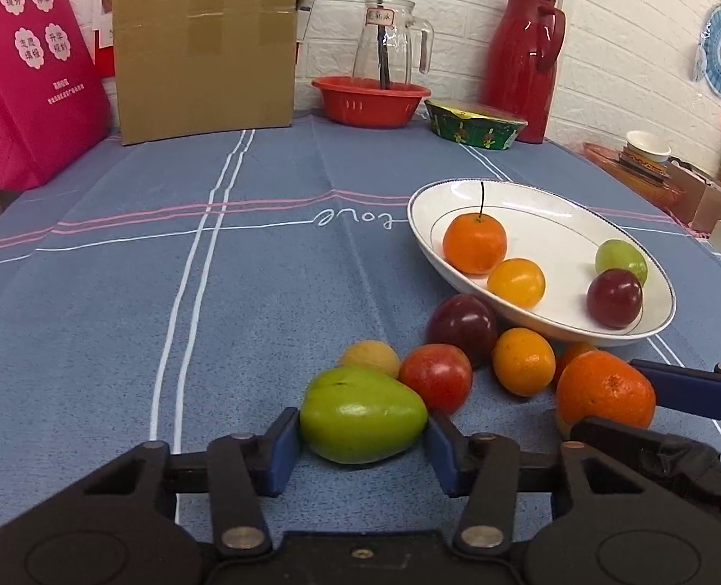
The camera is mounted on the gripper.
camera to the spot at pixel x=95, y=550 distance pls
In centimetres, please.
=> 4.3 cm
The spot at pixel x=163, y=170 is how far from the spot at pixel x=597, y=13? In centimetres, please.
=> 85.8 cm
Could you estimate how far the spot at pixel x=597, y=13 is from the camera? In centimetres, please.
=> 58.7 cm
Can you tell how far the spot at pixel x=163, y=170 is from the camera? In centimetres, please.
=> 38.0 cm
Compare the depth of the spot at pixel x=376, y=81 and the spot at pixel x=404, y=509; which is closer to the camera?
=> the spot at pixel x=404, y=509
